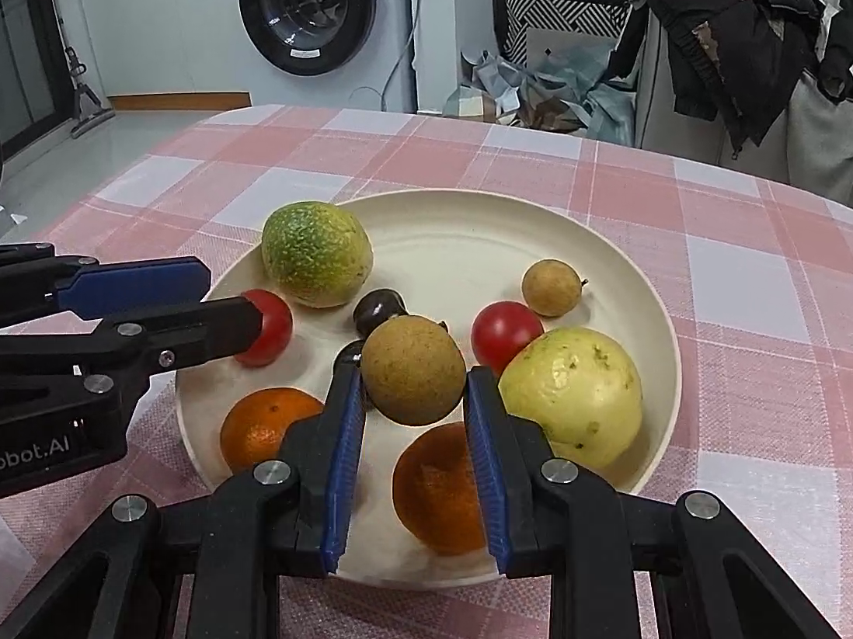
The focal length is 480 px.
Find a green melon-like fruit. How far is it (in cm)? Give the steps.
Location: (314, 249)
Edges: (262, 254), (372, 254)
Size in the image = 372 − 262 = 110 px
Physical size ≈ 4.8 cm
Distance from the camera = focal length × physical size ÷ size in the image = 480 × 4.8 ÷ 110 = 20.9 cm
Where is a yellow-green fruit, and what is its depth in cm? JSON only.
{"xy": [573, 382], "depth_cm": 12.3}
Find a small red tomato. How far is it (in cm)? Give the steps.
Location: (275, 312)
Edges: (261, 366), (270, 291)
Size in the image = √((270 − 261)² + (366 − 291)²) = 76 px
Physical size ≈ 3.1 cm
Distance from the camera = focal length × physical size ÷ size in the image = 480 × 3.1 ÷ 76 = 19.6 cm
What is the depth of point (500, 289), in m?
0.216
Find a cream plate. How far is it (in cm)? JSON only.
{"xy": [457, 252], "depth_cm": 23.6}
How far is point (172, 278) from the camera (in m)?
0.160
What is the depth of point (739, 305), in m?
0.201
